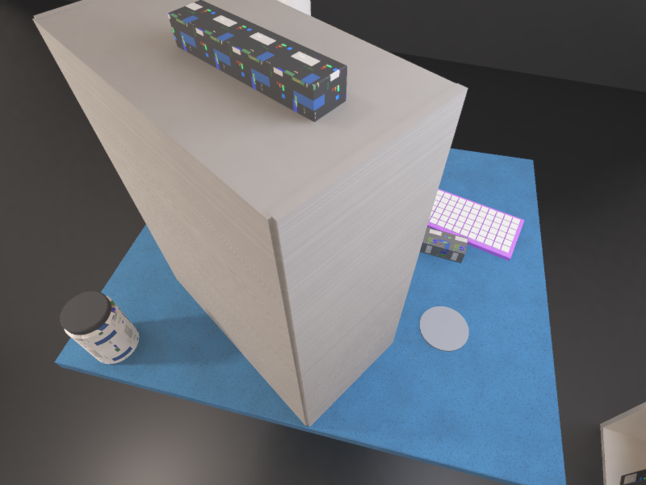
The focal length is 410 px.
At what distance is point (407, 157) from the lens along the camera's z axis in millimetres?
361

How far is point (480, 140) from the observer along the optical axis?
248.7 cm

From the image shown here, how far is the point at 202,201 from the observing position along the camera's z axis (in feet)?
1.226

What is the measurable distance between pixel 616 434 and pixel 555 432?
1054mm

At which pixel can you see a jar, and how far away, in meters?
[99,326], 0.695 meters

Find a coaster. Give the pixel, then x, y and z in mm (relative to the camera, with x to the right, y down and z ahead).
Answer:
(444, 328), at (245, 173, 820)

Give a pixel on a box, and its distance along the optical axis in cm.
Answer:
(261, 59), 33.9 cm

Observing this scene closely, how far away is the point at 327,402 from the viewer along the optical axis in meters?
0.703

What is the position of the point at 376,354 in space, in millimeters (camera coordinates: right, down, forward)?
(101, 210, 762)

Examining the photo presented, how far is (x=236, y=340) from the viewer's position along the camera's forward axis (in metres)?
0.754

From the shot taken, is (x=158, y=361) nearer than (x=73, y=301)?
No

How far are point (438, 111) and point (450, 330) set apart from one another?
22.41 inches

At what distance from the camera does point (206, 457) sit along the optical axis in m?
1.443

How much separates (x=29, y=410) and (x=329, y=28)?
180.4 cm

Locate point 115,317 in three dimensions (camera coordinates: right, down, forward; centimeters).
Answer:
(-36.9, 13.2, 72.1)

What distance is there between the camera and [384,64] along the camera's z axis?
396 mm

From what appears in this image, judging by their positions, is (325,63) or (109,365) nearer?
(325,63)

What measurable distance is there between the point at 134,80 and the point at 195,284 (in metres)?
0.416

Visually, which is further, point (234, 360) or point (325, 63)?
point (234, 360)

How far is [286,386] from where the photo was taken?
0.627 meters
